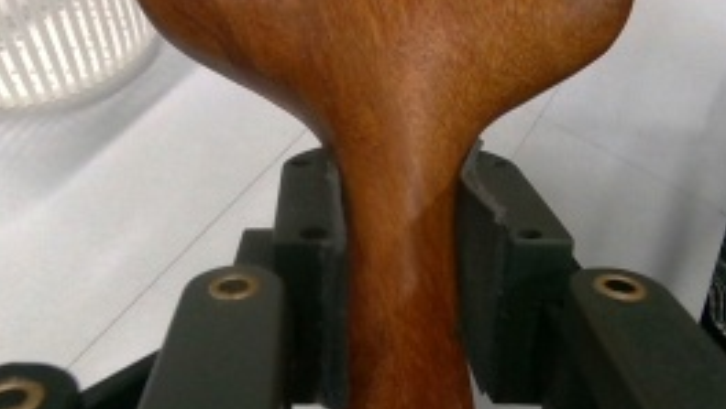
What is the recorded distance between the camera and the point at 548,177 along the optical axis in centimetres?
30.1

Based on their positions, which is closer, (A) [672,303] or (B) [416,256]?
(A) [672,303]

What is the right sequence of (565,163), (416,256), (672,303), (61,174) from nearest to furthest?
(672,303) < (416,256) < (61,174) < (565,163)

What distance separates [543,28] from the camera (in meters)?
0.11

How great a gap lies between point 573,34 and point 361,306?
0.06 meters

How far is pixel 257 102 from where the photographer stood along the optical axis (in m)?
0.30

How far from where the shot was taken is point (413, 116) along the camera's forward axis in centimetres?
10.7

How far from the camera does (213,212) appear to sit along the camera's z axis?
0.842 feet

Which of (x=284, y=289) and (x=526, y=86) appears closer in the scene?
(x=284, y=289)

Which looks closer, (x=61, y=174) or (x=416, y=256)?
(x=416, y=256)

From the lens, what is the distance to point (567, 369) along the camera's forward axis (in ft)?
0.26

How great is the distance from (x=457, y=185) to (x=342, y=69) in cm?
2.9

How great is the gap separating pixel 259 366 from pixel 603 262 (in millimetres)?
243

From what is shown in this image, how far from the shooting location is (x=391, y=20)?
10.7 centimetres

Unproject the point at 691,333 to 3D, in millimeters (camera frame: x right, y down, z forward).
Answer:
(39, 15, 70)

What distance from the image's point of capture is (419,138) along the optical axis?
106mm

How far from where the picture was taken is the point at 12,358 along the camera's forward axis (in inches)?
8.12

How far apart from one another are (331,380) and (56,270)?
183 mm

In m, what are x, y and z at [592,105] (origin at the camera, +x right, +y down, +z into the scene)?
(0.129, -0.055, 0.341)

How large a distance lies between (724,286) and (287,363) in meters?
0.33

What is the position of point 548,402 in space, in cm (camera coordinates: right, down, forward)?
(2.7, 2.9, 8.5)

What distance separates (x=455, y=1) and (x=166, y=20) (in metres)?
0.05

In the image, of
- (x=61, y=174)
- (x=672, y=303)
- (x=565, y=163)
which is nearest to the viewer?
(x=672, y=303)
